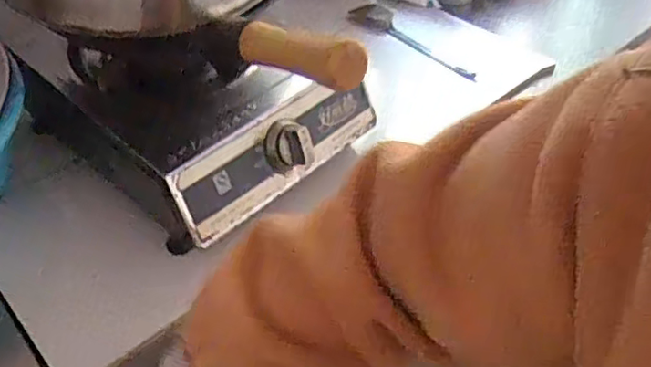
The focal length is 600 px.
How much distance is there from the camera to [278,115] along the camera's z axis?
63.7cm

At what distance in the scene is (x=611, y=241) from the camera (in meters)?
0.226

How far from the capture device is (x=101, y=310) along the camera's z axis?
0.675 meters

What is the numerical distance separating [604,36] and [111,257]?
116.0cm

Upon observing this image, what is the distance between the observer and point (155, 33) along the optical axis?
516 millimetres

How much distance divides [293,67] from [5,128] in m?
0.360

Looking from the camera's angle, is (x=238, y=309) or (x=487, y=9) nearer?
(x=238, y=309)

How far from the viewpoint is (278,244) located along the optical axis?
0.349 meters

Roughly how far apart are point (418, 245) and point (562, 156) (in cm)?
9.4

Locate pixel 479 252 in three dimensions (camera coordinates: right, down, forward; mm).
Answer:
(67, 31, 289)

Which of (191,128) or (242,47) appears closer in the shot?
(242,47)

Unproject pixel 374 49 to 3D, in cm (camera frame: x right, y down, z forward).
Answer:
(7.0, -21.3, 98.6)

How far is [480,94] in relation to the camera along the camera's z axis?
1.057 m

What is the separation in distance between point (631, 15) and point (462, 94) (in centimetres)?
57.5

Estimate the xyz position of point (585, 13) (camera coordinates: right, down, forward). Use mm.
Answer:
(510, -344, 1320)

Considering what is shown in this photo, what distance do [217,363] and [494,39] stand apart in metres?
0.829

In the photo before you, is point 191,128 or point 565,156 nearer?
point 565,156

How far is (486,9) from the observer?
44.13 inches

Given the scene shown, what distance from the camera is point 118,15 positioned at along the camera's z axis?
1.734 ft

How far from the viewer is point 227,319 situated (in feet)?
1.189

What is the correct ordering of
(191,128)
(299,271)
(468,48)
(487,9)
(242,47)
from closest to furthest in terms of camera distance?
(299,271) < (242,47) < (191,128) < (468,48) < (487,9)

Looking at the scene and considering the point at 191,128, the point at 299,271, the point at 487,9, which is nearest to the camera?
the point at 299,271

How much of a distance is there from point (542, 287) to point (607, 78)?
0.308 ft
